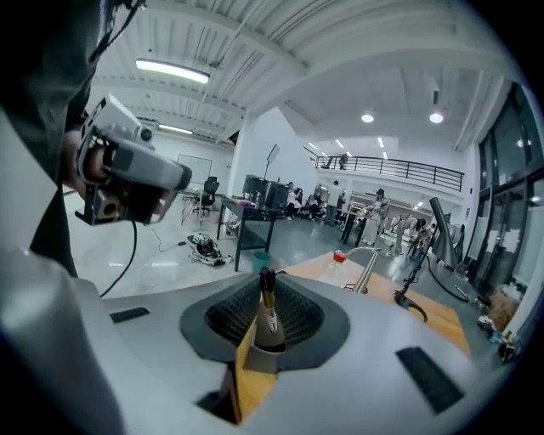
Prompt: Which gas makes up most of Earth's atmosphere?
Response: Nitrogen

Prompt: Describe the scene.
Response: This is a wide, bright indoor workspace with white walls, a high white ceiling and an upper level with a railing. Desks, equipment and several people are in the background, and a gripper fills the foreground. Someone at the left holds up a grey device, and tall dark-framed windows are at the right.

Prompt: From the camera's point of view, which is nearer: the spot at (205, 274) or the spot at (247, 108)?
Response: The spot at (205, 274).

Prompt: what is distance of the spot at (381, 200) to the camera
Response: 2.74 m.

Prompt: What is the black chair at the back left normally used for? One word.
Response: Sitting

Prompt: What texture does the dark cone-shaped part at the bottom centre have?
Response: It has a ridged, grid-like texture.

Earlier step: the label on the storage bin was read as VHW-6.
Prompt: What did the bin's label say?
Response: The bin's label said VHW-6.

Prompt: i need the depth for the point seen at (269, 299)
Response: 0.10 m.

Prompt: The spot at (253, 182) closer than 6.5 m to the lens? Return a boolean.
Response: True

